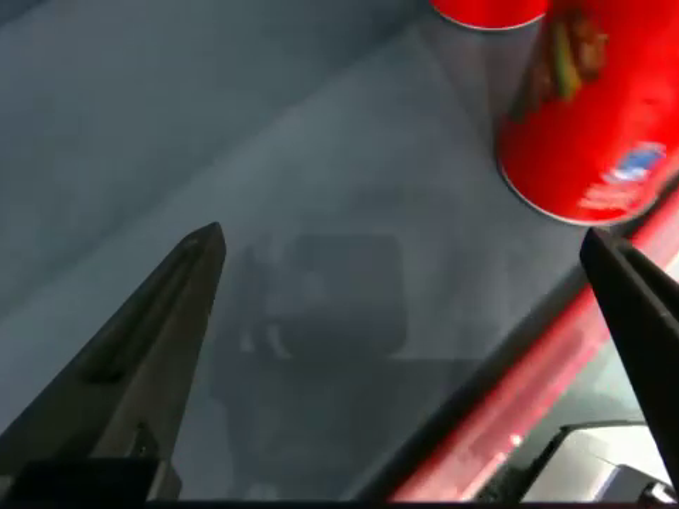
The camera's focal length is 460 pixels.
Query: So how far away from us is the surface at (x=451, y=323) in this picture?
Result: About 159 millimeters.
Query: How far into the scene is the surface at (x=10, y=184), counting from the camera?
Result: About 207 millimeters.
Query: Estimate the distance from the camera to the surface at (x=91, y=101).
Result: About 224 millimeters.
